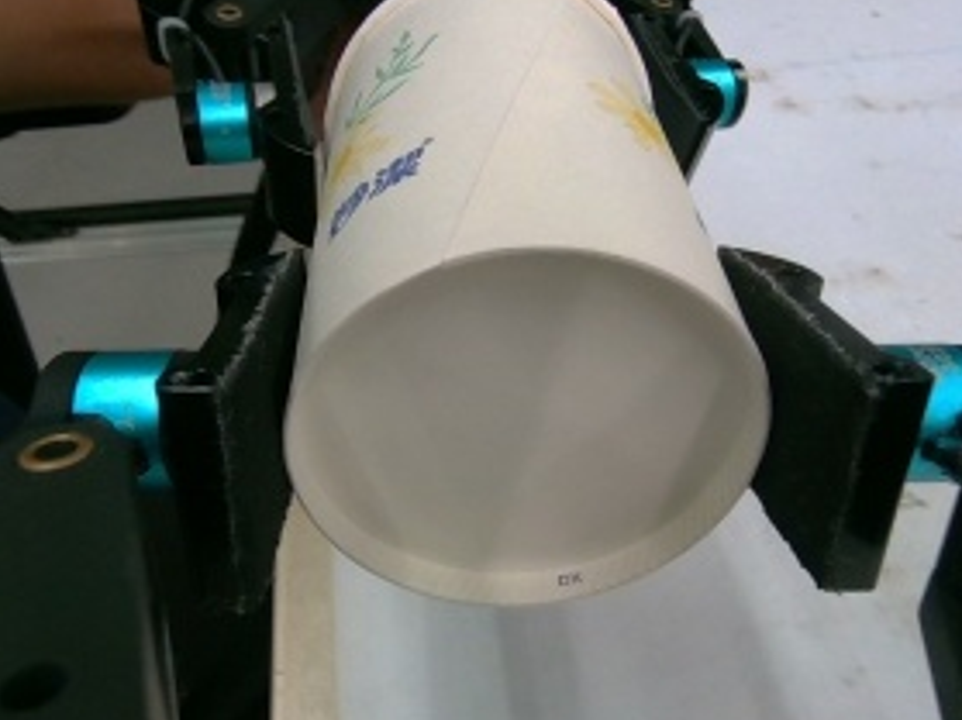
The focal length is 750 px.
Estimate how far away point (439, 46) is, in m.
0.102
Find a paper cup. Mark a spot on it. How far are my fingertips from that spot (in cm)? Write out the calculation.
Where the fingertips would meet: pixel (510, 390), depth ≈ 11.2 cm
Paper cup: pixel (525, 425), depth ≈ 8.1 cm
Ahead = object depth - fingertip depth = 8.1 - 11.2 = -3.1 cm
Right of the fingertips ≈ -0.1 cm
Down from the fingertips ≈ 0.2 cm
Distance = √(ahead² + right² + down²) = √((-3.1)² + (-0.1)² + 0.2²) = 3.1 cm
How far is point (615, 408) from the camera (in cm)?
8.1
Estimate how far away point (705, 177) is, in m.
0.339
